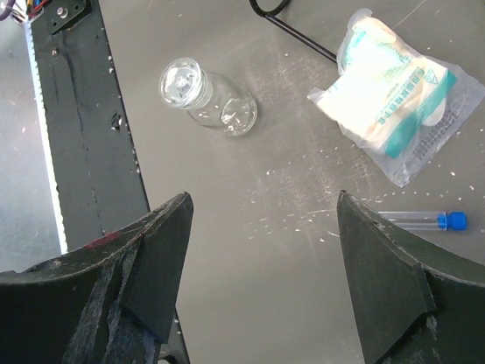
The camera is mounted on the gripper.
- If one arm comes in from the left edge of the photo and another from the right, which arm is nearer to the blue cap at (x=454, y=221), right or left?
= right
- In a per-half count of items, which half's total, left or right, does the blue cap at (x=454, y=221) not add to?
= left
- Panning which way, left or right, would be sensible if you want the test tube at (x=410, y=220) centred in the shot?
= right
